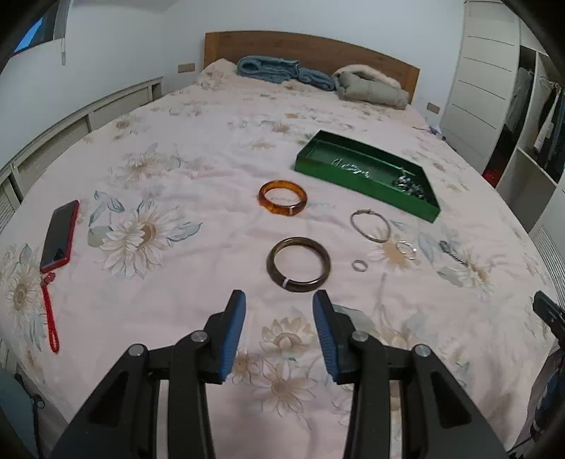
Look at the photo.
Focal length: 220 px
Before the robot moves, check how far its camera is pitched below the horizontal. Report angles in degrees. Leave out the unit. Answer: 45
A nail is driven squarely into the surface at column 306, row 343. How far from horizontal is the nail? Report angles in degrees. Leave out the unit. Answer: 90
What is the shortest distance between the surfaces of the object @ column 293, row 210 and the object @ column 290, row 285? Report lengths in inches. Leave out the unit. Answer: 2.0
